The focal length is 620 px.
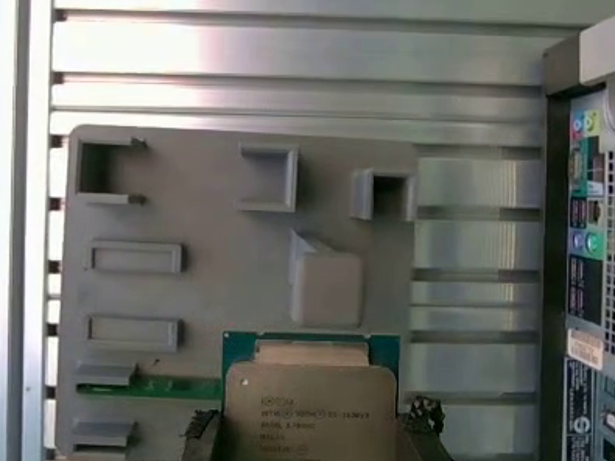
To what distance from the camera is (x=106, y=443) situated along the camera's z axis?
362mm

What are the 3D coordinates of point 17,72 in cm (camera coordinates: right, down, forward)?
(-18.3, -9.9, 37.3)

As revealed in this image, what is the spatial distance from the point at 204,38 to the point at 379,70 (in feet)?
0.37

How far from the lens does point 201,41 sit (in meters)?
0.38

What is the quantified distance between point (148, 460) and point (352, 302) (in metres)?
0.21

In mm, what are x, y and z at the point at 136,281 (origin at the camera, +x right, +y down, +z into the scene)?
(-106, 31, 379)

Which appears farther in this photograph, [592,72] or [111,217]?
[111,217]

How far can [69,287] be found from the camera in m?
0.38

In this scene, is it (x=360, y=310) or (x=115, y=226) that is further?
(x=115, y=226)

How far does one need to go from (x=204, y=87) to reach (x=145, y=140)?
5.0cm

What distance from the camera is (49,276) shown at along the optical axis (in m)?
0.38

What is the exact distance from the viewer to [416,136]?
0.40 m

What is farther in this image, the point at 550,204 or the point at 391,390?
the point at 550,204

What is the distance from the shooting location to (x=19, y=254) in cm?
38.3

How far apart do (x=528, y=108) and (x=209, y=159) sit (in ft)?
0.68

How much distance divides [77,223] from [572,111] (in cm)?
31.3

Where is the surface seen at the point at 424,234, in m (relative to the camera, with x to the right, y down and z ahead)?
(0.074, 0.002, 0.401)

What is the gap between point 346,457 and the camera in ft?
0.51

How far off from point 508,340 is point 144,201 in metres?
0.25

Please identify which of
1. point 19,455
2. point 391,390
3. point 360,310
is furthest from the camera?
point 19,455

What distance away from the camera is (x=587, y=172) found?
0.37 m

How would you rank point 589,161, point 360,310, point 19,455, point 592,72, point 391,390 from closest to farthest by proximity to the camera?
point 391,390 → point 360,310 → point 592,72 → point 589,161 → point 19,455

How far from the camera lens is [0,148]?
374 mm
